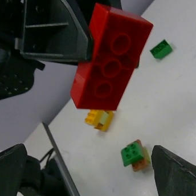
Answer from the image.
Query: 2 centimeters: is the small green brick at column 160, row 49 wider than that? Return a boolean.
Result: True
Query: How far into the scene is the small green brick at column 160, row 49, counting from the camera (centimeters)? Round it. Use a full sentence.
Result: The range from the camera to the small green brick at column 160, row 49 is 57 centimeters.
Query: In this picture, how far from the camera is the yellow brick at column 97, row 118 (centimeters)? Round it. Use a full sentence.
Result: From where the picture was taken, the yellow brick at column 97, row 118 is about 57 centimeters away.
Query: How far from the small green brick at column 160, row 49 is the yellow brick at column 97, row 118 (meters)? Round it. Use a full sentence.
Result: Between the yellow brick at column 97, row 118 and the small green brick at column 160, row 49, the distance is 0.24 meters.
